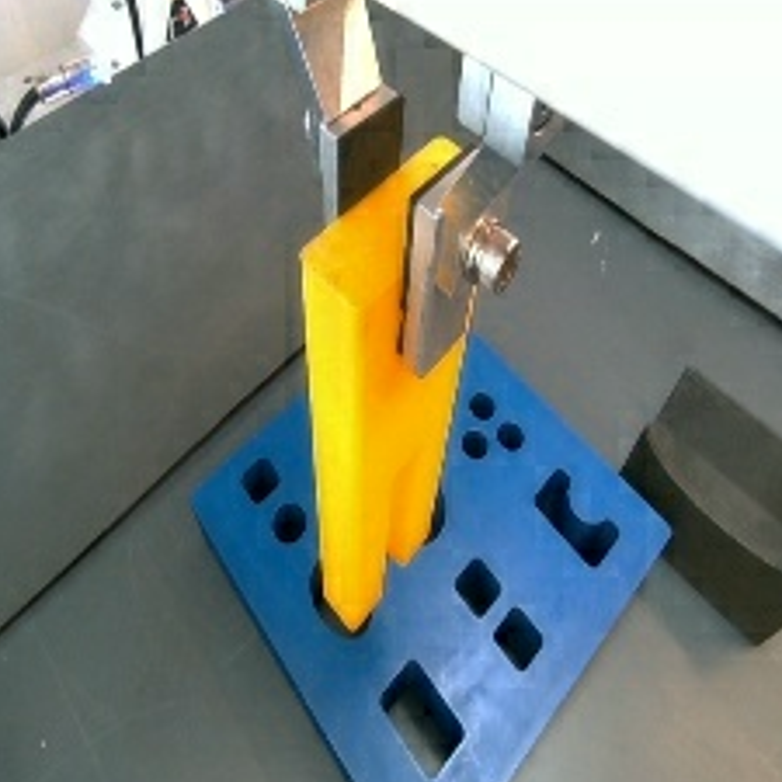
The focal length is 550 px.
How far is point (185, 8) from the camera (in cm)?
52.3
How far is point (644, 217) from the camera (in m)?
0.551
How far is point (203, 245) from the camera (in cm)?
42.5
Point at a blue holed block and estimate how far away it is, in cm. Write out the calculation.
Location: (470, 648)
Edges: (302, 694), (576, 438)
Size in pixels = sqrt((576 - 302)^2 + (694 - 438)^2) = 375 px
Actual size: about 22.6 cm
Depth = focal length * actual size / size in pixels = 550 * 22.6 / 375 = 33.1 cm
